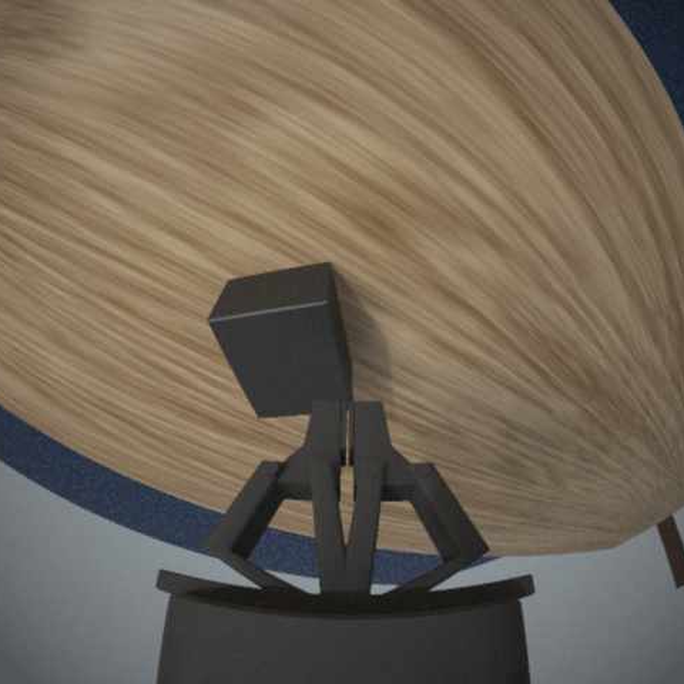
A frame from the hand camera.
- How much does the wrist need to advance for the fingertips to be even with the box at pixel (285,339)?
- 2.8 centimetres
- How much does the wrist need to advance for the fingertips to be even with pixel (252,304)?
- 3.5 centimetres
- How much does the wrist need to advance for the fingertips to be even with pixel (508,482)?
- 6.3 centimetres
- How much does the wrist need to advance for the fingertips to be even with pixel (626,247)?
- 6.6 centimetres
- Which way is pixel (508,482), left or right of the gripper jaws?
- Right
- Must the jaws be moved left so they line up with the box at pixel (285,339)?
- Yep
